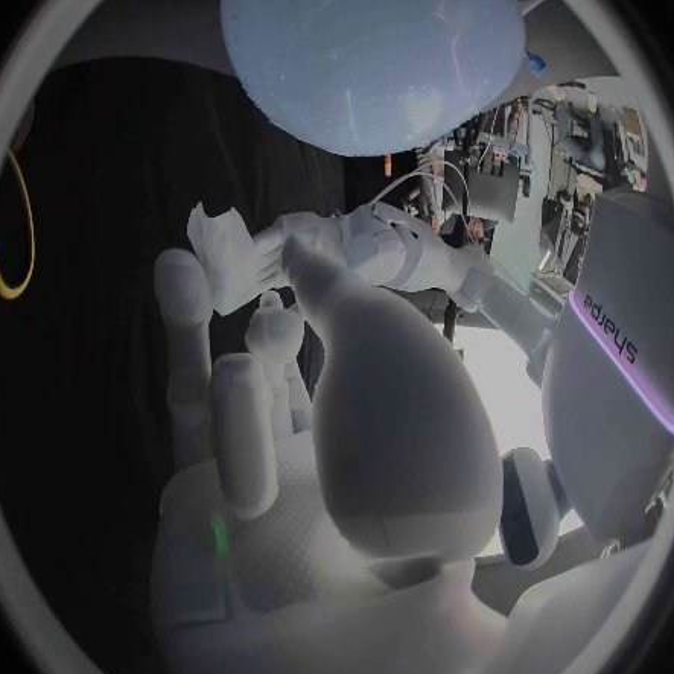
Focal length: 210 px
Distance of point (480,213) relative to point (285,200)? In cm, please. 128.0 cm
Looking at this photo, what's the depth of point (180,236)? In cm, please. 46.9 cm
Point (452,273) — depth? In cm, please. 37.6 cm
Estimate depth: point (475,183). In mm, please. 1050 mm
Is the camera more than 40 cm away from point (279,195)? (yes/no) yes
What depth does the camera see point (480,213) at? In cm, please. 111.0 cm
